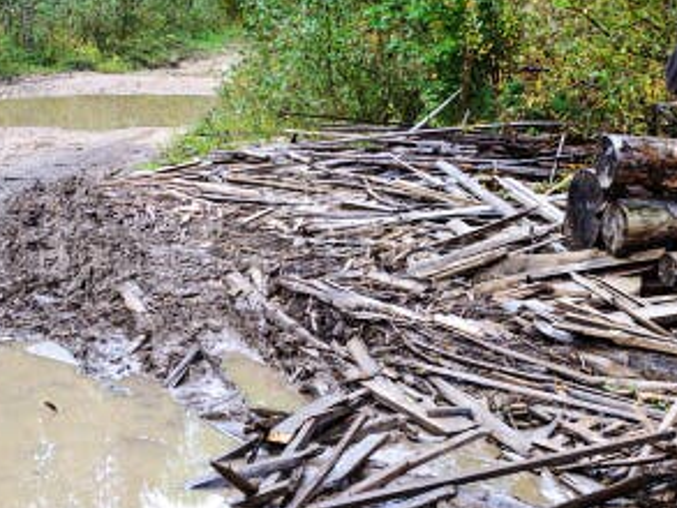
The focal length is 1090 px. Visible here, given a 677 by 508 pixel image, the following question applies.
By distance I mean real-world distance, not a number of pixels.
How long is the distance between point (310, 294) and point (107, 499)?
303cm

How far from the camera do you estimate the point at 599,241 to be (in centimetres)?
869

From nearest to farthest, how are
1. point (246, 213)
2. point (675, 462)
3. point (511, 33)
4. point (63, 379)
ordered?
point (675, 462), point (63, 379), point (246, 213), point (511, 33)

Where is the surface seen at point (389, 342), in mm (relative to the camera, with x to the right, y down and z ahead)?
(331, 624, 7864)

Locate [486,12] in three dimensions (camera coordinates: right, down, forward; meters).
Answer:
(1.79, -3.02, 14.02)

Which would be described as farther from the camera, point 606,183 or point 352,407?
point 606,183

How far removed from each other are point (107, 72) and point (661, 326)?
2692 cm

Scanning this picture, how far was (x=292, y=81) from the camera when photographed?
1595 cm

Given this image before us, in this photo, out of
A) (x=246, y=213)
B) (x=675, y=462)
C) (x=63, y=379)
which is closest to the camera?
(x=675, y=462)

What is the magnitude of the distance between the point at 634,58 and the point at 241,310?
5234 millimetres

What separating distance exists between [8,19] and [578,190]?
26654 mm

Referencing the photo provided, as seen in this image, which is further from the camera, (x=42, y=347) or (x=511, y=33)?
(x=511, y=33)

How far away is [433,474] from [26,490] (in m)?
2.30

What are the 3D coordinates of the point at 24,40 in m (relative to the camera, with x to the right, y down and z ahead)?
(-9.52, -6.51, 31.84)

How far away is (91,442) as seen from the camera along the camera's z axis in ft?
22.7

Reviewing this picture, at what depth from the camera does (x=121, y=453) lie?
6.79 meters

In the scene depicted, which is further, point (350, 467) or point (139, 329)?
point (139, 329)

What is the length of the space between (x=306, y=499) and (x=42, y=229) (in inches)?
248

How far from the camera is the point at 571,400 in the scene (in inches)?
268

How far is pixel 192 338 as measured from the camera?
851 centimetres

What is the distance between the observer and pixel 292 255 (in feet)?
32.3

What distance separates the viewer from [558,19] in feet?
40.8

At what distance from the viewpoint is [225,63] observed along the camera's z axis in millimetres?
35390
